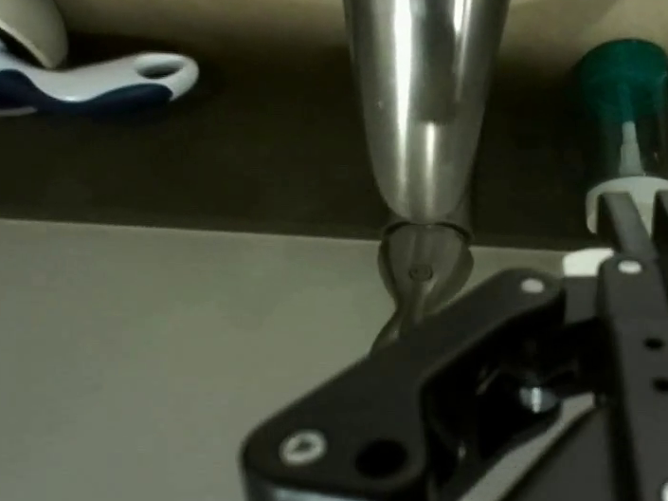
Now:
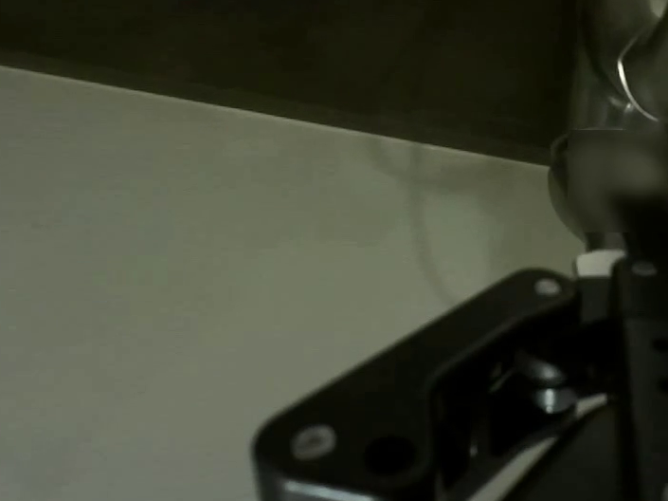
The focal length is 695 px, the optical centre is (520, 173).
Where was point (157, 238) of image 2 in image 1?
[64, 347]
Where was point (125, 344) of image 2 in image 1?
[41, 444]
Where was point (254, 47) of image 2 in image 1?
[139, 171]
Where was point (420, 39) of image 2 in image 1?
[284, 147]
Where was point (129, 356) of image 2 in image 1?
[46, 454]
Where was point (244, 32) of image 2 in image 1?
[129, 159]
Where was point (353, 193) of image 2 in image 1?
[237, 285]
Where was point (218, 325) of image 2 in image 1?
[124, 416]
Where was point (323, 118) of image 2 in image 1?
[205, 224]
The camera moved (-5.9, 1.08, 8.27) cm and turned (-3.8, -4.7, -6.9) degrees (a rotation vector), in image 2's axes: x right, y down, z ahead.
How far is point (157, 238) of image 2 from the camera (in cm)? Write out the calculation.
Same point in image 1: (64, 347)
Lens distortion: small
Without the rotation = (64, 347) rotated by (3.8, 4.7, 6.9) degrees = (132, 243)
Parallax in x = 132 - 157 = -25 px
Pixels from centre = 132 - 520 = -388 px
Depth = (focal length × move right - pixels from centre × move ahead) / parallax = (695 × (-5.9) - (-388) × 8.27) / (-25) = (-4100.5 - (-3208.76)) / (-25) = -891.74 / (-25) = 35.7 cm
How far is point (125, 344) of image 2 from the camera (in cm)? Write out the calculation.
Same point in image 1: (41, 444)
Lens distortion: small
Without the rotation = (41, 444) rotated by (3.8, 4.7, 6.9) degrees = (105, 328)
Parallax in x = 105 - 125 = -20 px
Pixels from centre = 105 - 520 = -415 px
Depth = (focal length × move right - pixels from centre × move ahead) / parallax = (695 × (-5.9) - (-415) × 8.27) / (-20) = (-4100.5 - (-3432.05)) / (-20) = -668.45 / (-20) = 33.4 cm
